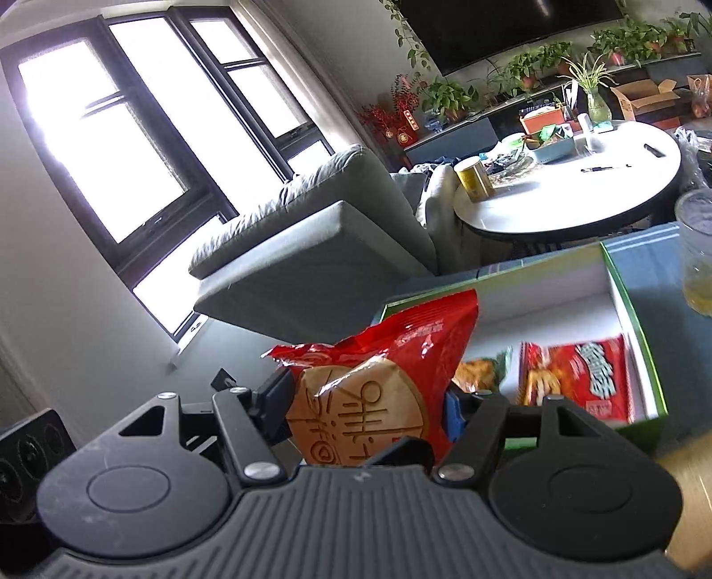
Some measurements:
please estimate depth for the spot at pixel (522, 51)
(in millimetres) About 1605 millimetres
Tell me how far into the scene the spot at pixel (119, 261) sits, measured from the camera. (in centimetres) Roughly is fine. About 96 centimetres
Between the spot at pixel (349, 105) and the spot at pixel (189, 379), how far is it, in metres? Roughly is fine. About 2.10 metres
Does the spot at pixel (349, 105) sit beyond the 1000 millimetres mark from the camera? Yes
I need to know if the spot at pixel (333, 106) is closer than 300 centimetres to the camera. Yes
